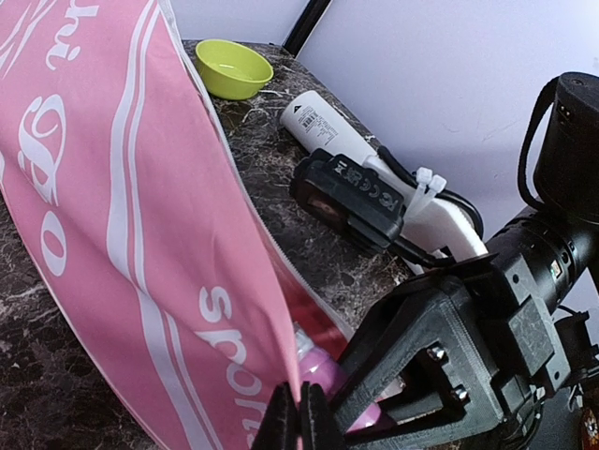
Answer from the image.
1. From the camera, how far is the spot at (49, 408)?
The depth is 5.7 inches.
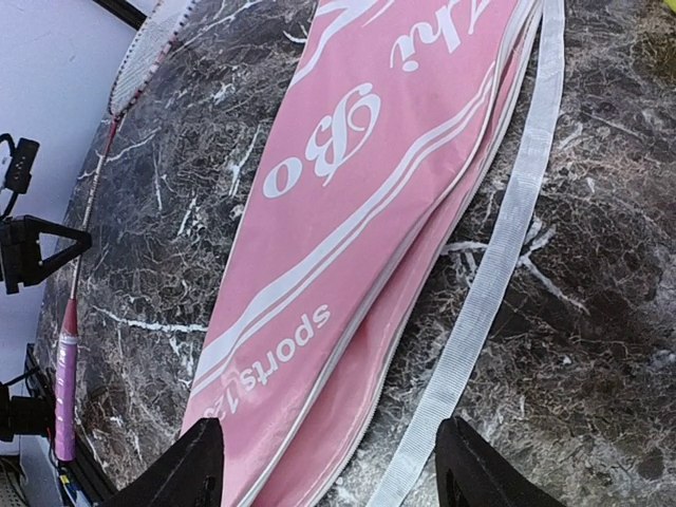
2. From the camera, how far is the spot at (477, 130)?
The depth is 7.5 inches.
